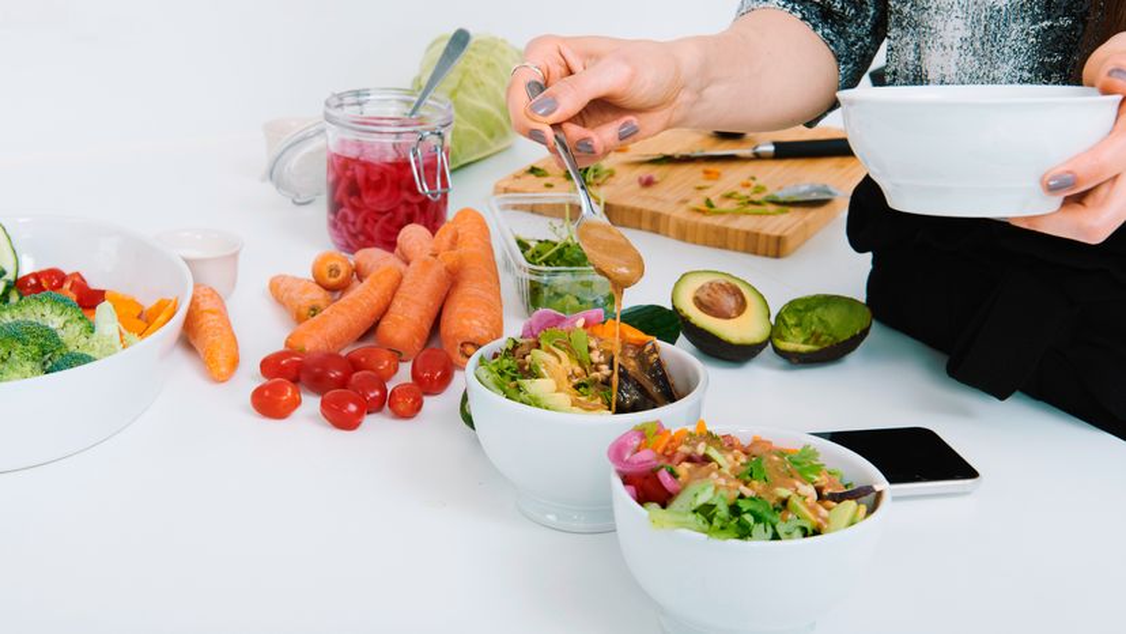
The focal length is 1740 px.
Between the metal spoon at (609, 237) and the glass jar with lid, the one that lies farther from the camera is the glass jar with lid.
The smartphone at (910, 460) lies at a distance from the salad bowl with greens at (566, 421) of about 22.4 cm.
The salad bowl with greens at (566, 421) has a depth from the camera of 91.0 cm.
When the spot at (828, 415) and the spot at (166, 534) are compared by distance to the camera, the closer is the spot at (166, 534).
Between the spot at (348, 168) and the spot at (548, 131), the one that lies farther from the camera is the spot at (348, 168).
